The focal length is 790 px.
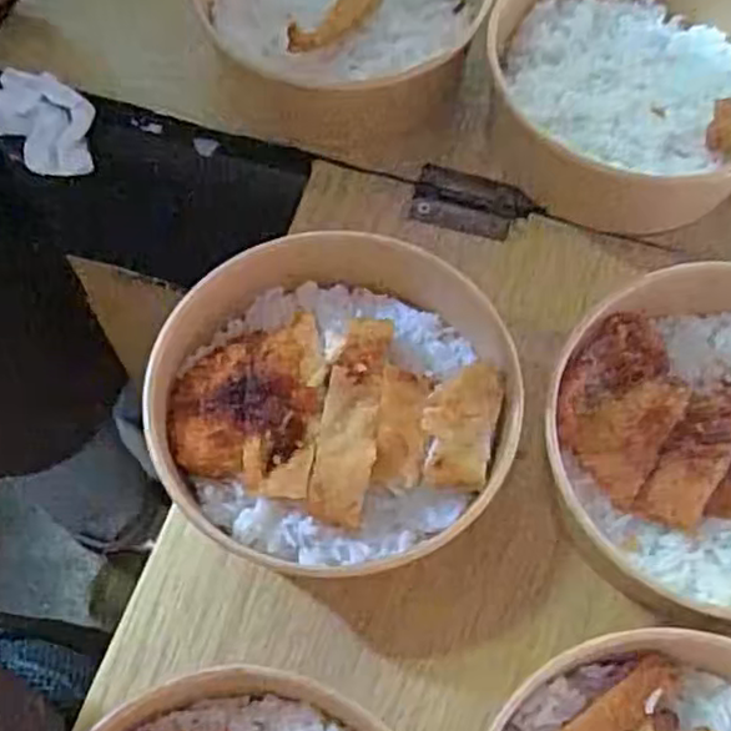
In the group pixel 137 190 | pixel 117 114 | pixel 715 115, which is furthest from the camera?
pixel 137 190

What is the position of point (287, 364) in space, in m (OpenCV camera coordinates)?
(-0.032, 0.002, 0.329)

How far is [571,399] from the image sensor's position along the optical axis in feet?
1.03

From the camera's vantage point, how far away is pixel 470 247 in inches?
15.63

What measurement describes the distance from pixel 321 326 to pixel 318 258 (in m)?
0.03

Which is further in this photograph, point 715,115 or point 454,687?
point 715,115

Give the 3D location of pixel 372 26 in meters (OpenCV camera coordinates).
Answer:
(0.003, -0.163, 0.427)

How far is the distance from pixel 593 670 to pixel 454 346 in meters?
0.14

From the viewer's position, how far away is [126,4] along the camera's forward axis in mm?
464

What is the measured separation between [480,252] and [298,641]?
203 millimetres

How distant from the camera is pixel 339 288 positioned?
36.0cm

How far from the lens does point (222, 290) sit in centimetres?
33.5

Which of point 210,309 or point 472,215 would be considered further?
point 472,215

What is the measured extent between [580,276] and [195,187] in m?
0.23

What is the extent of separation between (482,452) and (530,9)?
0.24 metres

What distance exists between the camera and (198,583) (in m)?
0.32

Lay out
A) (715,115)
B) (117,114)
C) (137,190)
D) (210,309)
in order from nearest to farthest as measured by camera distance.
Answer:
(210,309)
(715,115)
(117,114)
(137,190)

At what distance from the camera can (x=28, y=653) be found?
16.71 inches

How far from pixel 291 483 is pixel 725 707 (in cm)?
18.2

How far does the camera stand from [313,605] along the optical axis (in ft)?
1.03

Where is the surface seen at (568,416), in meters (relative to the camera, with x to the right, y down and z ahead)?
(0.080, 0.022, 0.314)

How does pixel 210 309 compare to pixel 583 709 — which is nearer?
pixel 583 709

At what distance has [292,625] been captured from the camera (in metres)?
0.31
